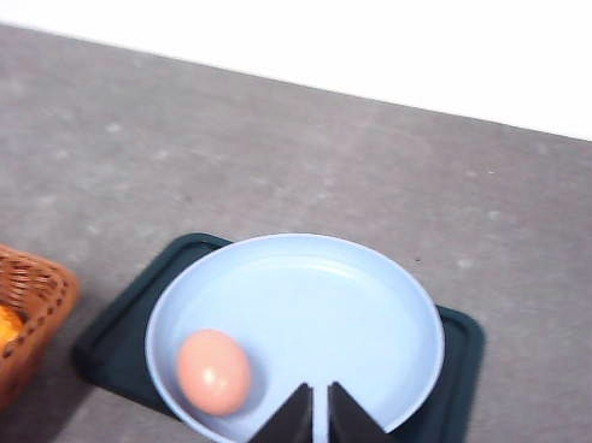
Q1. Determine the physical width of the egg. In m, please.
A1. The width across the egg works out to 0.044 metres.

